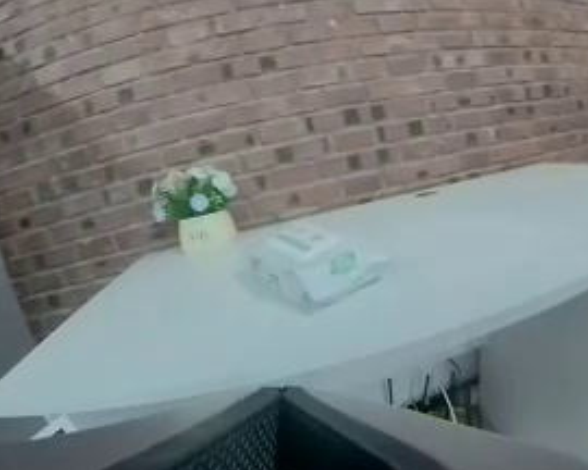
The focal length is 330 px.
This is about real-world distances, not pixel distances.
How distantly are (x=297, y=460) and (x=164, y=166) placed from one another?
2.549 feet

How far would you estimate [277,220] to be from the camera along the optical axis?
827 mm

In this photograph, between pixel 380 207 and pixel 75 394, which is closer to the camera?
pixel 75 394

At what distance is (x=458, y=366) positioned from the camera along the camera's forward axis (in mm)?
882

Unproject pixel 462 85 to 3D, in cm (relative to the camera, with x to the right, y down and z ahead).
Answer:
(47.8, -42.0, 82.1)

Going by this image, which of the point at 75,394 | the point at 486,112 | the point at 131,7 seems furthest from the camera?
the point at 486,112

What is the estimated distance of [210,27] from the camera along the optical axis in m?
0.704

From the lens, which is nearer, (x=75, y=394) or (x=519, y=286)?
(x=75, y=394)

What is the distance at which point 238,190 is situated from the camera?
799 millimetres

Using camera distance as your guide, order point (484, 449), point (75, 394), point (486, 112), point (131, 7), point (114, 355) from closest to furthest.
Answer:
point (484, 449) → point (75, 394) → point (114, 355) → point (131, 7) → point (486, 112)

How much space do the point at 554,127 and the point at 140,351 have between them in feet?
4.139

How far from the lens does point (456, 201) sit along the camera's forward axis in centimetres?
64.7

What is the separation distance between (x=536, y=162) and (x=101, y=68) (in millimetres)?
1284

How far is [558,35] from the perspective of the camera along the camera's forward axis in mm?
832

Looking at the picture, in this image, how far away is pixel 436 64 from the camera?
2.622 feet

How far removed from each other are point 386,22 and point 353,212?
51.6cm

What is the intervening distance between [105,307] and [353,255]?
38.2cm

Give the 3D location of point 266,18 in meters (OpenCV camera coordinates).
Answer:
(-0.067, -0.533, 0.719)

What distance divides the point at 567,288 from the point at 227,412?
0.327 meters

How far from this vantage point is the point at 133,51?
2.263ft

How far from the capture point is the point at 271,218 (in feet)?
2.702

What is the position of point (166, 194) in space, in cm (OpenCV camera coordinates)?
(-27.1, -8.5, 67.2)

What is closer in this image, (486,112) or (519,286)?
(519,286)
